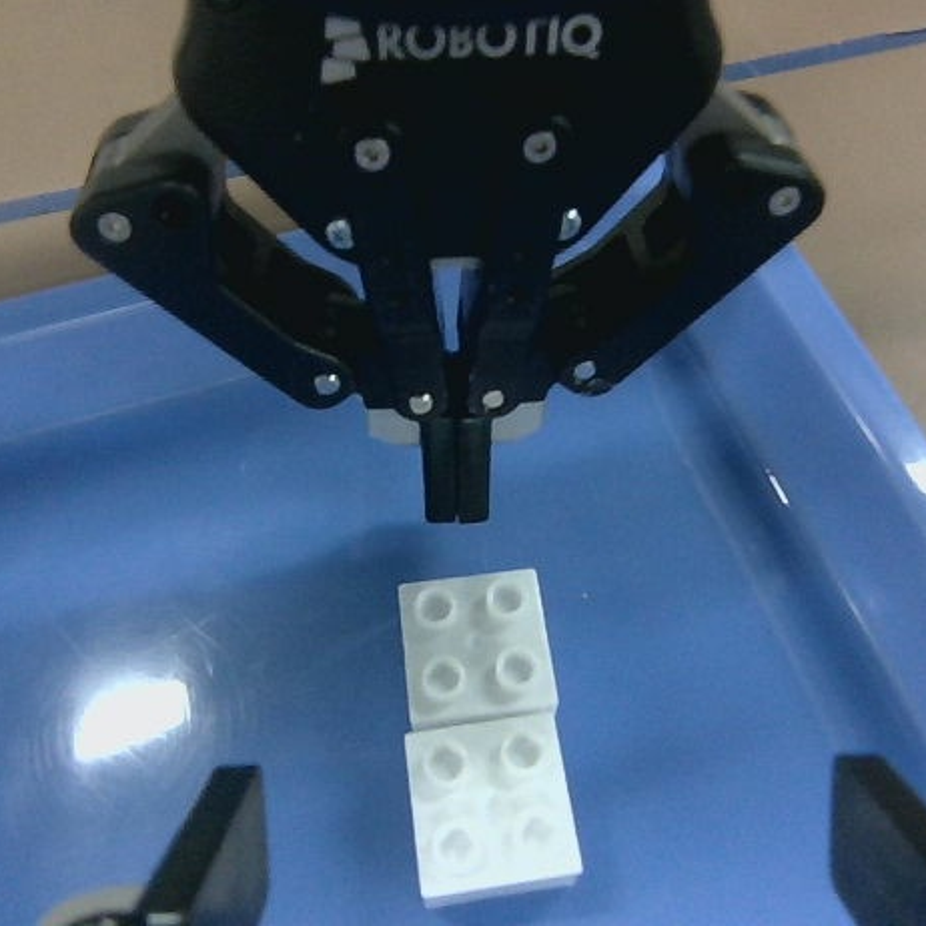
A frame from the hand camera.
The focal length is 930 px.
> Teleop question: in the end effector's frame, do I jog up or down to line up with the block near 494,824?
down
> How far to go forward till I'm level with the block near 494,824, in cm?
2.9
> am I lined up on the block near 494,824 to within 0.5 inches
No
